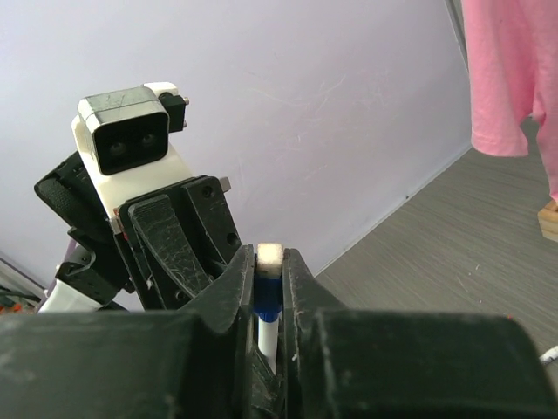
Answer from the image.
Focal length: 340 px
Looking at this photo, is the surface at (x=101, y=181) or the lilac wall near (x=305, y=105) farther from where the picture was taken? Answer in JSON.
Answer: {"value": "lilac wall near (x=305, y=105)"}
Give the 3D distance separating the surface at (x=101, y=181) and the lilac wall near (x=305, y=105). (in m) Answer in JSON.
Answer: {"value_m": 0.56}
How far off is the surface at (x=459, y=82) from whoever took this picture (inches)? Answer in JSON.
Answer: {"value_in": 31}
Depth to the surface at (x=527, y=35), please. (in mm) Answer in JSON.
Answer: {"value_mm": 337}
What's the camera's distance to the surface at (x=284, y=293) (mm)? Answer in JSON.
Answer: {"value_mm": 103}
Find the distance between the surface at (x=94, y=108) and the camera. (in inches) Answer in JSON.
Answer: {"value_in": 7}
